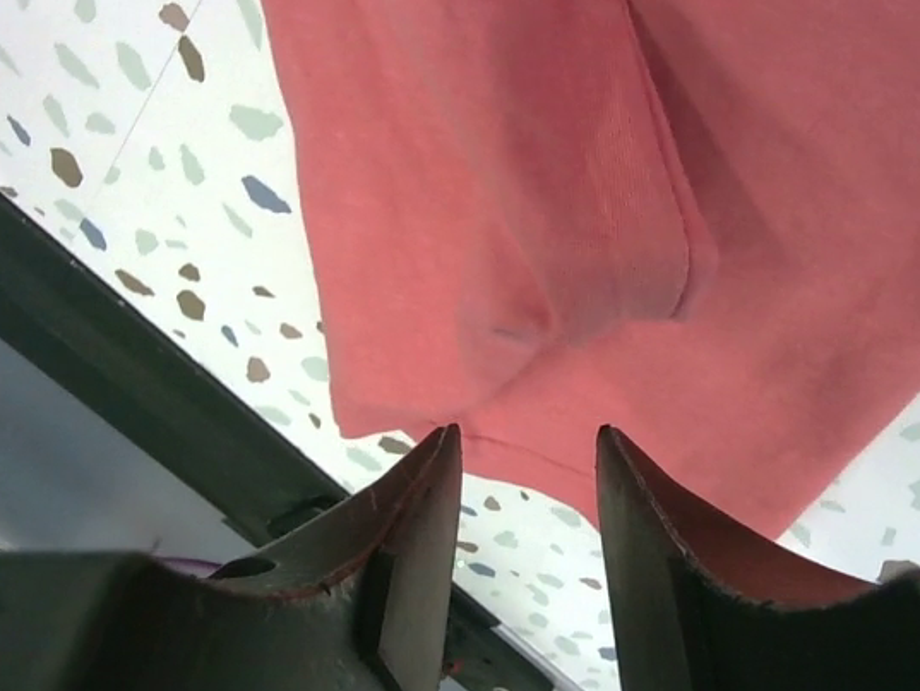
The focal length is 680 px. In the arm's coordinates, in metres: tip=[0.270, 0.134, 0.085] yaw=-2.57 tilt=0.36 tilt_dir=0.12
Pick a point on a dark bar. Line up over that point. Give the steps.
Dark bar: pixel (143, 359)
Going straight down, the gripper lands at: (591, 299)
Error right in the picture: about -0.234 m
Error up in the picture: about -0.111 m
Picture right, in the arm's axes = (cos(yaw), sin(yaw)) = (cos(-2.57), sin(-2.57)) = (-0.841, -0.541)
Picture up, in the arm's axes = (-sin(yaw), cos(yaw)) = (0.541, -0.841)
Move = error right * picture right + error up * picture up = -0.234 * (-0.841, -0.541) + (-0.111) * (0.541, -0.841) = (0.137, 0.220) m
Goal = tip + move = (0.270, 0.134) + (0.137, 0.220) = (0.407, 0.354) m
Distance to move = sqrt(0.137^2 + 0.220^2) = 0.259 m
Lined up before moving (within 0.02 m)? 0.259 >= 0.02, so no
